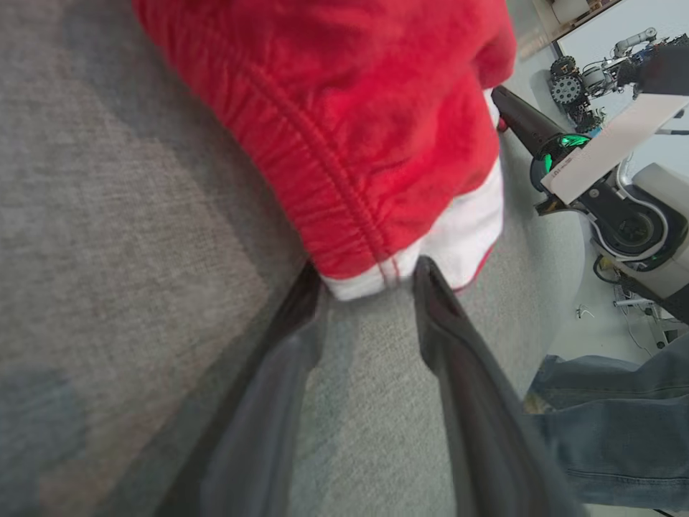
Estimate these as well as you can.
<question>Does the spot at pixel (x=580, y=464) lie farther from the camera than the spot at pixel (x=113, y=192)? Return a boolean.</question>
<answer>True</answer>
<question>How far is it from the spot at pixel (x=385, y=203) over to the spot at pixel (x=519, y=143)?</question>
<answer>About 27.7 centimetres</answer>
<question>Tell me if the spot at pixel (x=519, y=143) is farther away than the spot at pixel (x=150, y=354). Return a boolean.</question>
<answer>True</answer>
